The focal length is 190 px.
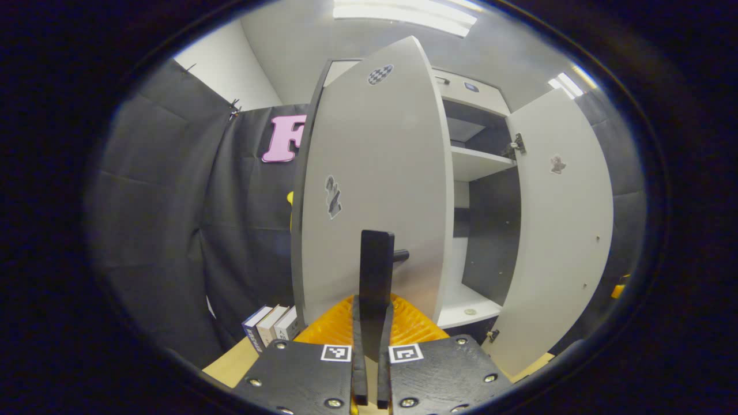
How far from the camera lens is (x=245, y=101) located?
0.757 metres

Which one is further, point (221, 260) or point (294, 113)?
point (294, 113)

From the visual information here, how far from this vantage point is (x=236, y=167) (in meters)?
0.661

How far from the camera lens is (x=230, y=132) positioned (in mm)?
662

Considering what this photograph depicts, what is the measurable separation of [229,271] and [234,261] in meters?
0.065

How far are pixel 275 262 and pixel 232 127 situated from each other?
797mm

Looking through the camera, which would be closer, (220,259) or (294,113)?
(220,259)

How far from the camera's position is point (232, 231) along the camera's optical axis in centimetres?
62.8

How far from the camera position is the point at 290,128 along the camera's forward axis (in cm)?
72.8

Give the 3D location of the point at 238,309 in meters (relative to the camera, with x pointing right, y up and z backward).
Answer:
(-0.645, -0.561, -0.620)

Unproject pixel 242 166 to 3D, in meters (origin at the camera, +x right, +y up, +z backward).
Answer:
(-0.567, 0.225, -0.669)

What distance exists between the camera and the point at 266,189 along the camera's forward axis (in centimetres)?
68.7

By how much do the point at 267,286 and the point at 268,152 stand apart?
0.669 meters

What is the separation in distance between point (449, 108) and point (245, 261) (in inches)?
38.31

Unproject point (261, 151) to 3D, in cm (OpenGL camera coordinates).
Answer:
(-48.3, 30.0, -69.6)

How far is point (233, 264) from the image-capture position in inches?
24.18

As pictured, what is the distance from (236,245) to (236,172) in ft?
1.205

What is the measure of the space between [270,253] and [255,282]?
17.7cm

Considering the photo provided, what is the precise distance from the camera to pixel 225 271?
603 mm

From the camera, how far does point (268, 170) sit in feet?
2.278
